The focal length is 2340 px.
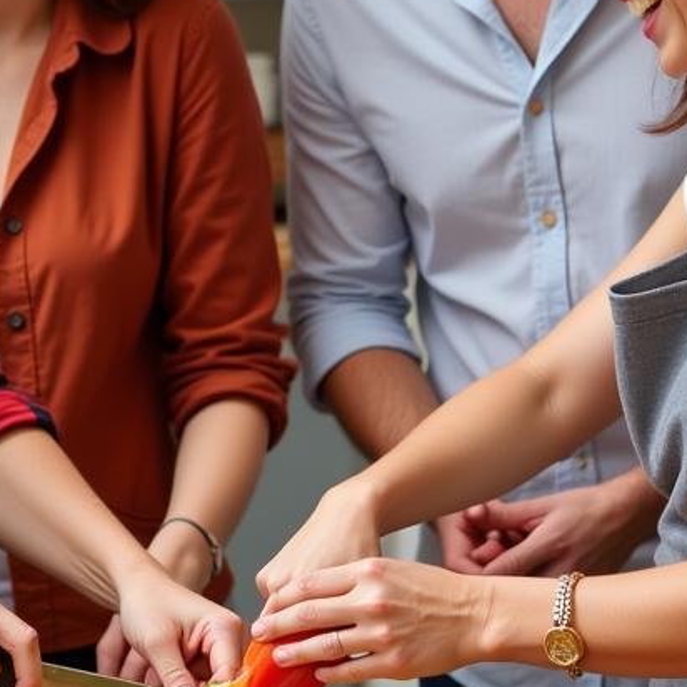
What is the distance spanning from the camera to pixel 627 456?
2418 mm

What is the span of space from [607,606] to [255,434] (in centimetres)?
75

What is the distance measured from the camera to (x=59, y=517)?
2.04 meters

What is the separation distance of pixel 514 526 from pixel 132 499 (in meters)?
0.39

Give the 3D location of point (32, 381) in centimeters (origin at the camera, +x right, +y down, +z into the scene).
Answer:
(-31, 4, 233)

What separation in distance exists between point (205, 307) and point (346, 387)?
0.23m

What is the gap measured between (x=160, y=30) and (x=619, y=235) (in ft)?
1.69

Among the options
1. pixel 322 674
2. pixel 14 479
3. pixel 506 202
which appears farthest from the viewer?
pixel 506 202

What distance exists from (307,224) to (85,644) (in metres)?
0.55

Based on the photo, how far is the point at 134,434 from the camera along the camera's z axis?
7.90 feet

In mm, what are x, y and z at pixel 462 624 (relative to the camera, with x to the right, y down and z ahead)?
(87, 206, 1720)

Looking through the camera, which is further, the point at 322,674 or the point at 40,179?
the point at 40,179

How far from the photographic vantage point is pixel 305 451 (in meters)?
4.41

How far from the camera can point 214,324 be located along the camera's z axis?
241cm

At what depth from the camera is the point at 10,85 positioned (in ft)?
7.81

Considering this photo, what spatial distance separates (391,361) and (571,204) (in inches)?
10.6

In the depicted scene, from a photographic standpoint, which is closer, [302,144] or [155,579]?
[155,579]

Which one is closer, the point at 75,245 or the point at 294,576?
the point at 294,576

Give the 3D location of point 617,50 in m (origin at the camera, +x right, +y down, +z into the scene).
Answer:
(0.28, -0.30, 2.43)

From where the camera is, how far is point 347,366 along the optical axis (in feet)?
8.36

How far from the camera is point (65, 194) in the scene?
7.67 feet

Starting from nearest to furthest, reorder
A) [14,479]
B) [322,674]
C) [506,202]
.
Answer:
[322,674]
[14,479]
[506,202]

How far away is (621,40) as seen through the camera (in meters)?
2.43
